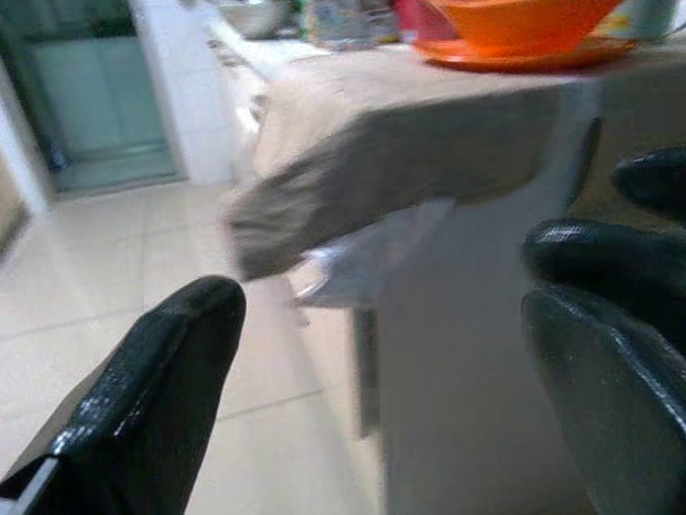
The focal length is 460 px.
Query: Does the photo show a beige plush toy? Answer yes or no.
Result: no
